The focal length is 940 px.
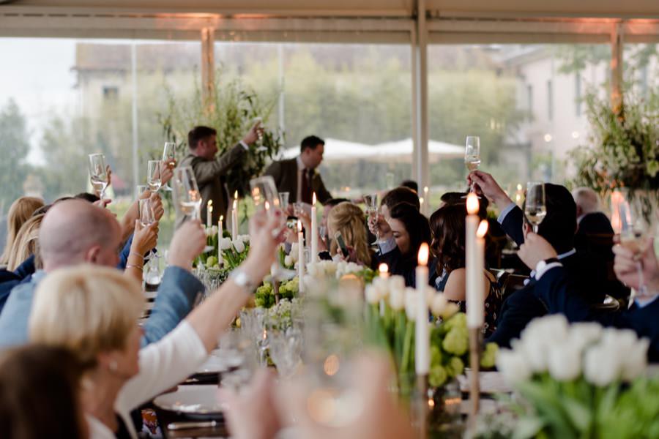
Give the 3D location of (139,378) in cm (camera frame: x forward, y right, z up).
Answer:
(224, -45, -38)

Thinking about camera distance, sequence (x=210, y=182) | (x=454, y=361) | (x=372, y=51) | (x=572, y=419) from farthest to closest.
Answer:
(x=372, y=51)
(x=210, y=182)
(x=454, y=361)
(x=572, y=419)

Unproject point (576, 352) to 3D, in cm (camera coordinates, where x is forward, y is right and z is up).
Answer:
(160, 42, -23)

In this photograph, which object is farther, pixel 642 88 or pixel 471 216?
pixel 642 88

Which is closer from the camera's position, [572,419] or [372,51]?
[572,419]

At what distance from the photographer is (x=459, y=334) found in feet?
7.38

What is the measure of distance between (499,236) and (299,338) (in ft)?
10.9

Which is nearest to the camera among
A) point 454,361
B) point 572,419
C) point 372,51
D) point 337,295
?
point 572,419

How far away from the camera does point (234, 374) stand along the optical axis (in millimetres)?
1937

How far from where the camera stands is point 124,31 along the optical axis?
9.60 m

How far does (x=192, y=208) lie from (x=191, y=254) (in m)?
0.33

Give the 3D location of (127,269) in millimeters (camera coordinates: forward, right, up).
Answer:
(3898, -833, -207)

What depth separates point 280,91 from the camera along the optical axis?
32.5ft

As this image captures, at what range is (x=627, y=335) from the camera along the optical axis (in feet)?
5.32

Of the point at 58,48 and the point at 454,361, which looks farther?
the point at 58,48

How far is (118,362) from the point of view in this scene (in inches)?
77.4

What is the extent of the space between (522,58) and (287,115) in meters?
2.70

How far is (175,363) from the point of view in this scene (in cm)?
231

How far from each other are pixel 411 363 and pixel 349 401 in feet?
3.16

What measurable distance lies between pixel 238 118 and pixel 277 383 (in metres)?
6.71

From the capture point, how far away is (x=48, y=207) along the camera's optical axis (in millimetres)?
4609

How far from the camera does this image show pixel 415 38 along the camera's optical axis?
32.9 ft

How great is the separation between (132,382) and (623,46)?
920 cm
